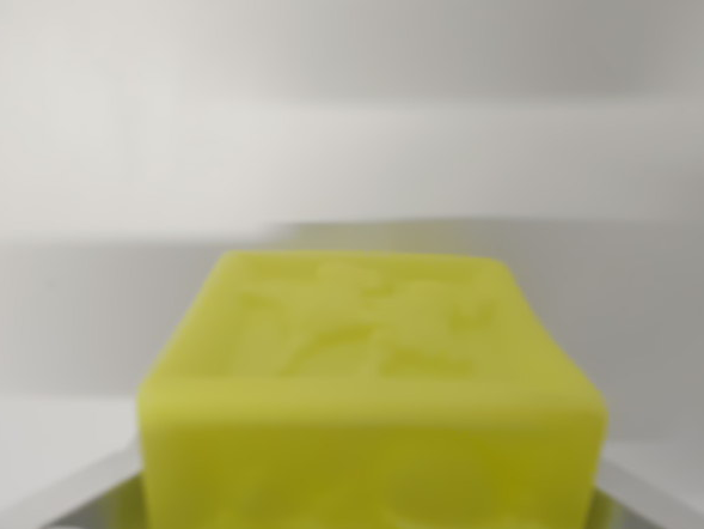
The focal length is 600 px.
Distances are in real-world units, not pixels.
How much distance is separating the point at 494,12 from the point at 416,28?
0.61 inches

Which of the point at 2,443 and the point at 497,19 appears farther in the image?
the point at 2,443

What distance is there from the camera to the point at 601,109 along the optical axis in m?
0.125

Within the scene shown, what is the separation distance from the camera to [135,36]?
0.123 metres

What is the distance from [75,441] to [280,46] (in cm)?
10.6

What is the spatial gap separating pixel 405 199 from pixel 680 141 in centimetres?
5.9

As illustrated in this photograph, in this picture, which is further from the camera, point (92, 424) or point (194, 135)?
point (92, 424)

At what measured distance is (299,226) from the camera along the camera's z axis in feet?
0.438

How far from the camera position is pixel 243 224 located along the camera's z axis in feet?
0.439

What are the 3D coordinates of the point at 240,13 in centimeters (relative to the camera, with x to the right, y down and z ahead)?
(-2.2, -5.0, 12.1)

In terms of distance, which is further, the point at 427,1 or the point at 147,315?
the point at 147,315

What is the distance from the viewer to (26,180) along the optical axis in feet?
0.435

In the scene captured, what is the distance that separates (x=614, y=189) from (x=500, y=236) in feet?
0.085

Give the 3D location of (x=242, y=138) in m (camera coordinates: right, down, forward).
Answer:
(-0.023, -0.027, 0.129)

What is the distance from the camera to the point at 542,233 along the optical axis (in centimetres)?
13.3

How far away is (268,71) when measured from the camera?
0.124 meters

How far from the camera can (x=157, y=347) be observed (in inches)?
5.62

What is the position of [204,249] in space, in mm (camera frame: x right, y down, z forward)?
(-33, -3, 136)

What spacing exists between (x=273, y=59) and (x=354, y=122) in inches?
0.81

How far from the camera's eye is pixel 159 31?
0.123m
